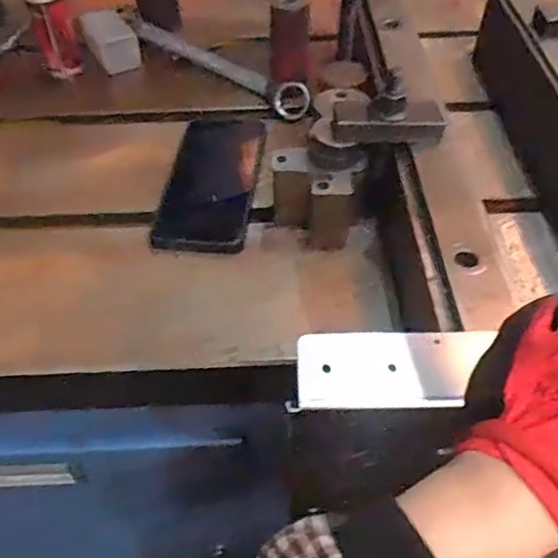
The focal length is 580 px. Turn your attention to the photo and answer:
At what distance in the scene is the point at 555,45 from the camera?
0.517m

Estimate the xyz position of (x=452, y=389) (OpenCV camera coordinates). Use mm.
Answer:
(90, 57, 304)

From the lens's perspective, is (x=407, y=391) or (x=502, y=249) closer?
(x=407, y=391)

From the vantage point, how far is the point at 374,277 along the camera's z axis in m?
0.456

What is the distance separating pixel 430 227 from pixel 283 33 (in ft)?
0.993

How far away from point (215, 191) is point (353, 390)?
0.273 meters

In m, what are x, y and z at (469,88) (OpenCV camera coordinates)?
(0.205, -0.205, 0.628)

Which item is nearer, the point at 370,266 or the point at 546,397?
the point at 546,397

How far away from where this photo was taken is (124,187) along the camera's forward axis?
22.78 inches

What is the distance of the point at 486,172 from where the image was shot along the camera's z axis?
53.8 cm

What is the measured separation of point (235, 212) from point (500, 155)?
0.258 metres

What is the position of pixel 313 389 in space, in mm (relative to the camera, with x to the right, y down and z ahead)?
(18, 58, 305)

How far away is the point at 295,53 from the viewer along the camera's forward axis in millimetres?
587

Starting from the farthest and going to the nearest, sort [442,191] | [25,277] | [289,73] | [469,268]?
[289,73], [25,277], [442,191], [469,268]

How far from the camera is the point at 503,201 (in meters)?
0.511

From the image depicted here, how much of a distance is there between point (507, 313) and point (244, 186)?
0.271 metres

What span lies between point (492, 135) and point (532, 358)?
0.353 meters

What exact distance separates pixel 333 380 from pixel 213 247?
20.7 cm

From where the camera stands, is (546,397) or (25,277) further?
(25,277)

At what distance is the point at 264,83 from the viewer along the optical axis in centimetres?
61.6

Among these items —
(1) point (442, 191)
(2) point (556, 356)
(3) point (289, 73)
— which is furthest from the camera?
(3) point (289, 73)

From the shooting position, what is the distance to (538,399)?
0.269 m

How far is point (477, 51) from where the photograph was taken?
26.35 inches
